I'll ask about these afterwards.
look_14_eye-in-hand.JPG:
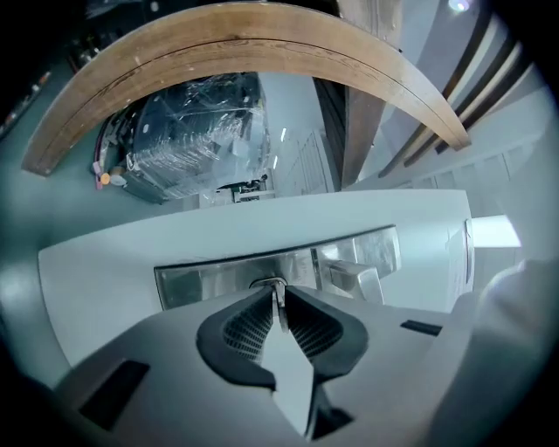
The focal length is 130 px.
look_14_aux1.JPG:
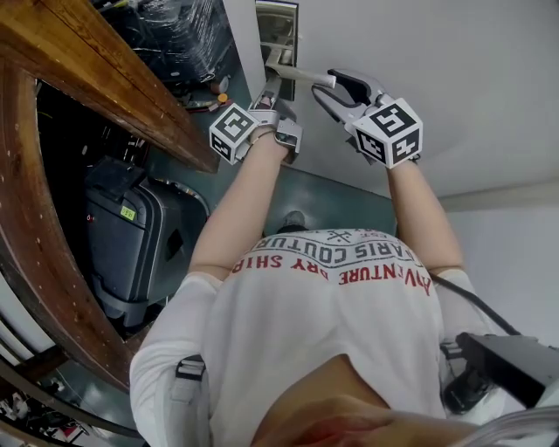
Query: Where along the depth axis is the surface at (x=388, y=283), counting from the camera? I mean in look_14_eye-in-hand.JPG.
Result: About 0.16 m.
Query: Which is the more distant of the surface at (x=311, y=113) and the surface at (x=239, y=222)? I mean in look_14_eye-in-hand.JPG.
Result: The surface at (x=311, y=113).
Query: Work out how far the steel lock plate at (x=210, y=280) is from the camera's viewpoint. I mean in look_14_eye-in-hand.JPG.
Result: About 0.12 m.
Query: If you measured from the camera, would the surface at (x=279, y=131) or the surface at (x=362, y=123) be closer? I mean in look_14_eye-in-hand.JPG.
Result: The surface at (x=362, y=123).
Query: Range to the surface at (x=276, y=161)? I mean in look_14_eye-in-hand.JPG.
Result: About 3.96 m.
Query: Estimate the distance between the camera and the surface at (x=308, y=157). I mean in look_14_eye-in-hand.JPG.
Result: About 2.99 m.
